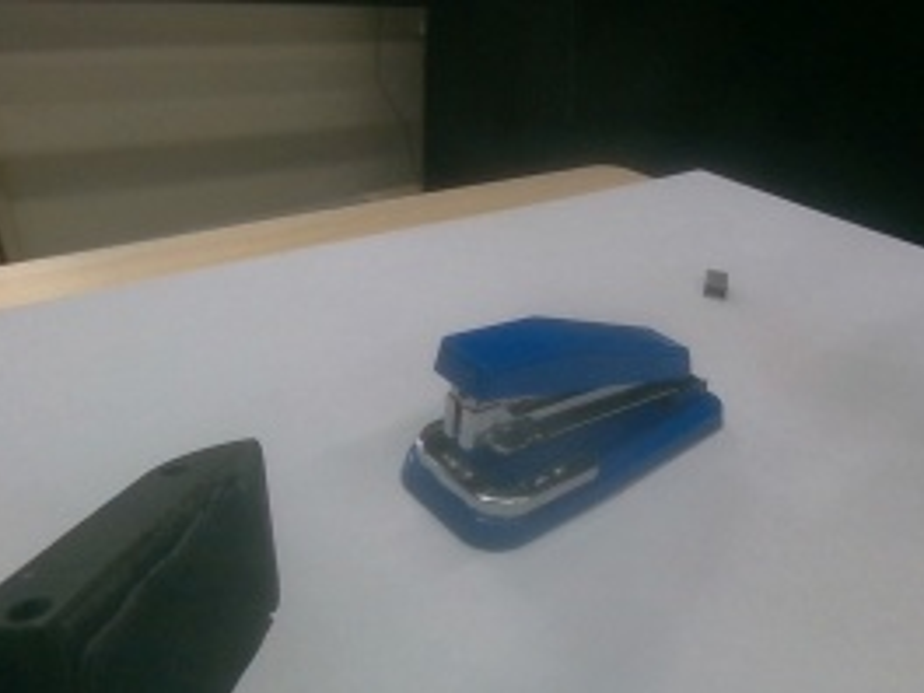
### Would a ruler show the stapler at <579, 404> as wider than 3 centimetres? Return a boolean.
true

